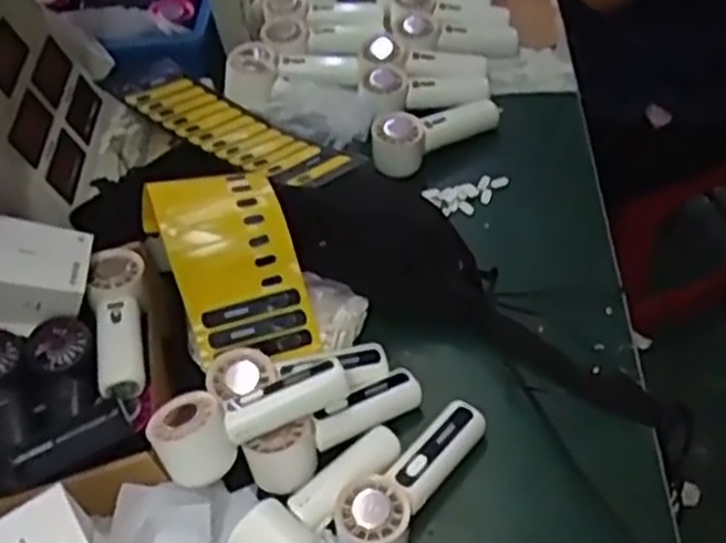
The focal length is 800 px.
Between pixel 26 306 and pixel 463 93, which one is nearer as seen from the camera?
pixel 26 306

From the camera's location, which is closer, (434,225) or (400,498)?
(400,498)

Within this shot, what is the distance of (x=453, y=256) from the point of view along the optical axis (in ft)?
2.431

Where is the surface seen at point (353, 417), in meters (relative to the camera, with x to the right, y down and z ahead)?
(-0.008, 0.125, 0.695)

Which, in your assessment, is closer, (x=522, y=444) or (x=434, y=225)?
(x=522, y=444)

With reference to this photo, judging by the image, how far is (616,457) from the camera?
67.3cm

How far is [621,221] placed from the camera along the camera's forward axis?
4.391ft

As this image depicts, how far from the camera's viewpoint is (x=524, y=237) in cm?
83.6

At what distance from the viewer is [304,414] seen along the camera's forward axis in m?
0.662

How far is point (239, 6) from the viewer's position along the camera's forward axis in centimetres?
99.1

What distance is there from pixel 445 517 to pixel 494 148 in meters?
0.430

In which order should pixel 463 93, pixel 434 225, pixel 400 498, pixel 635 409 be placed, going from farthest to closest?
pixel 463 93
pixel 434 225
pixel 635 409
pixel 400 498

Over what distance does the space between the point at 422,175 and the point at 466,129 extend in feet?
0.271

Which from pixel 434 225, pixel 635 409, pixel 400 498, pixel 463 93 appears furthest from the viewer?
pixel 463 93

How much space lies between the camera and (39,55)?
84.2 cm

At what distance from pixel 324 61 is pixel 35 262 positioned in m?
0.446

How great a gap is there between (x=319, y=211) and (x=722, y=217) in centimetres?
99.9

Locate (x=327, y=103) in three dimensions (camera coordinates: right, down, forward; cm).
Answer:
(-4.0, -18.9, 90.1)

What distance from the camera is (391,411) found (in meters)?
0.706

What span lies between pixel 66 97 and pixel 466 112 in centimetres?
43.9

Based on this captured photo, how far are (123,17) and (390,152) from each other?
0.395 meters

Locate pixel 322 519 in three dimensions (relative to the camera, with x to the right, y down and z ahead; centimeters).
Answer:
(-3.1, 19.3, 63.9)

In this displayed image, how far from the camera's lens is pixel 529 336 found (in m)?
0.744
